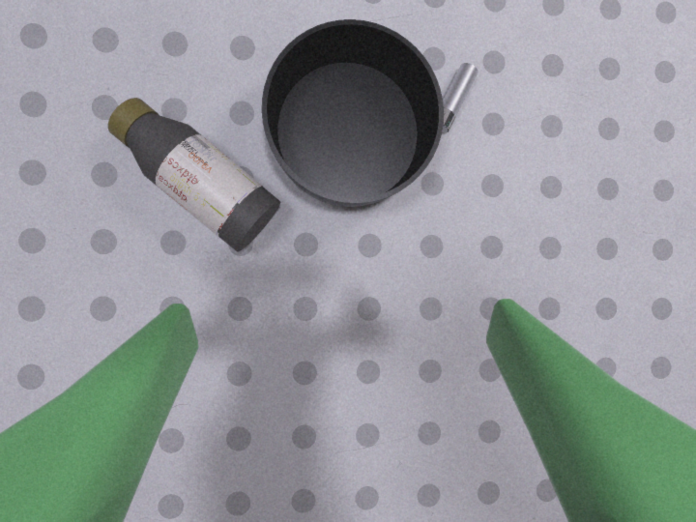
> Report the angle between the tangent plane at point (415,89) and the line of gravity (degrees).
Approx. 5 deg
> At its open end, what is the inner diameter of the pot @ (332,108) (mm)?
Approx. 109 millimeters
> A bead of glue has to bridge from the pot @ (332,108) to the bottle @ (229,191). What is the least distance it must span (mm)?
Approx. 16 millimeters
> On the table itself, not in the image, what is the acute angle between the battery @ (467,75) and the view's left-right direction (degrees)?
Approx. 63 deg
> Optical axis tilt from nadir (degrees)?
Approx. 5 deg
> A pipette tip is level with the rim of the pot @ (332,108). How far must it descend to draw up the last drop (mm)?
Approx. 42 millimeters
